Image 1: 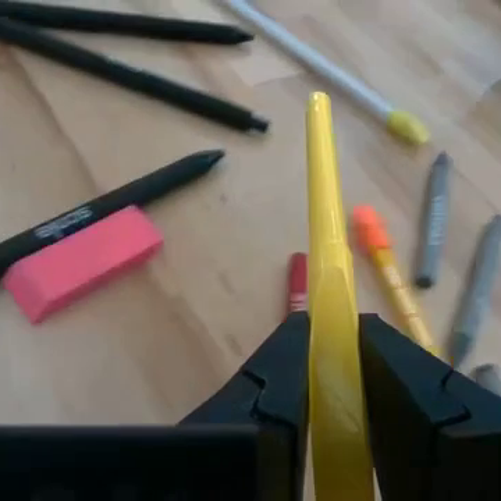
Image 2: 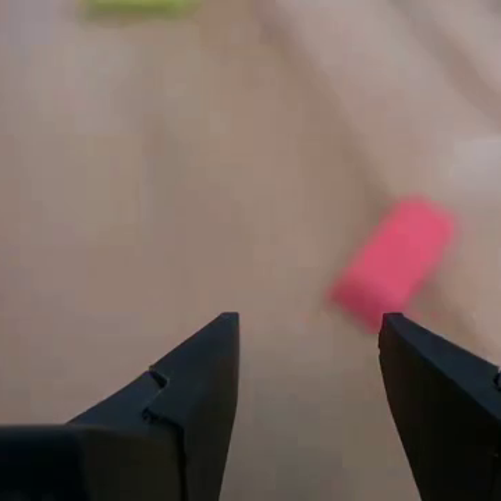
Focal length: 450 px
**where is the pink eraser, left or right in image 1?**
left

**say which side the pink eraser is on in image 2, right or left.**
right

